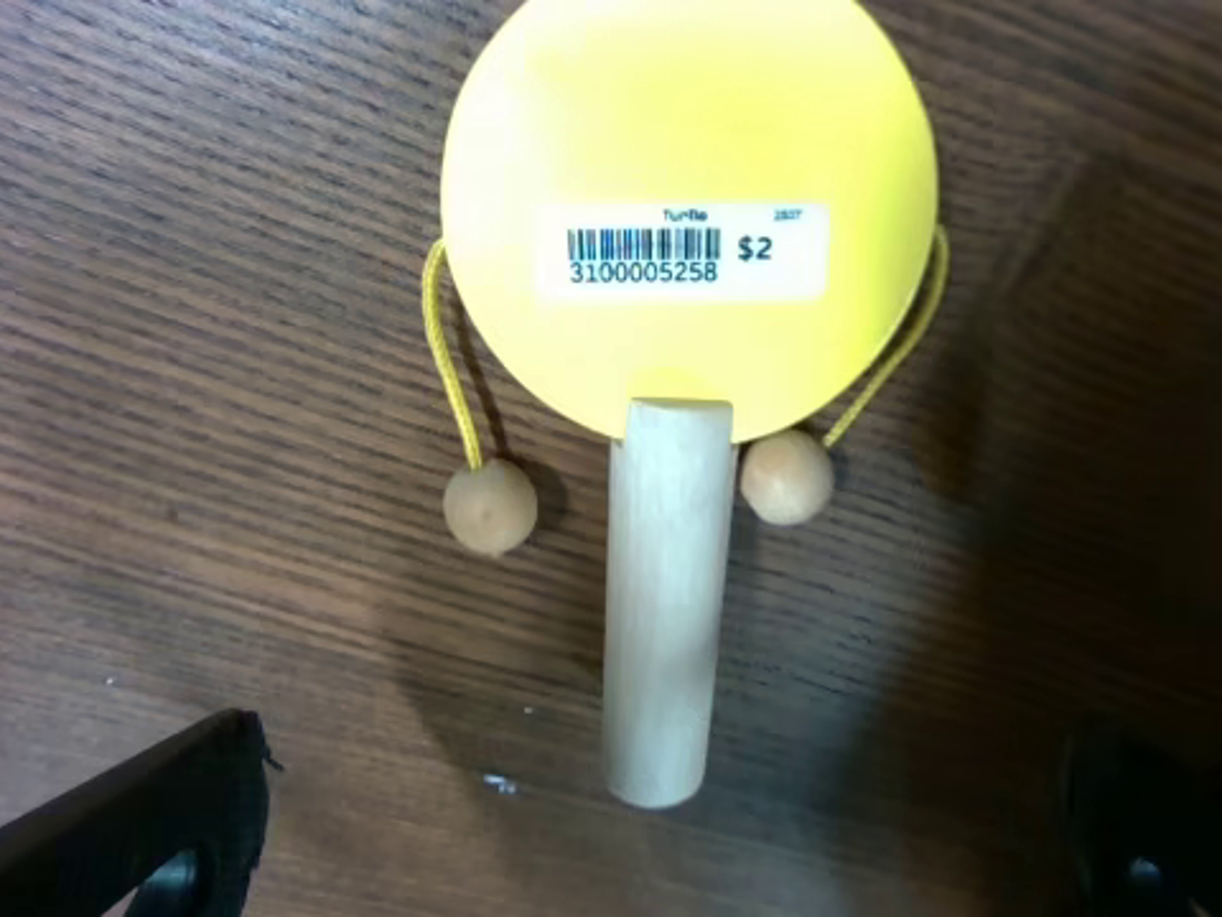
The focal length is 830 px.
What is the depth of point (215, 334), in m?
0.101
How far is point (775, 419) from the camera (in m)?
0.093
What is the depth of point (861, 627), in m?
0.122
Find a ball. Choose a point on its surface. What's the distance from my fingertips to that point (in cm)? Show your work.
Where the fingertips would meet: pixel (660, 752), depth ≈ 9.5 cm
Ball: pixel (787, 462), depth ≈ 9.9 cm
Ahead = object depth − fingertip depth = 9.9 − 9.5 = 0.4 cm
Right of the fingertips ≈ 1.5 cm
Down from the fingertips ≈ -3.3 cm
Total distance = √(ahead² + right² + down²) = √(0.4² + 1.5² + (-3.3)²) = 3.6 cm
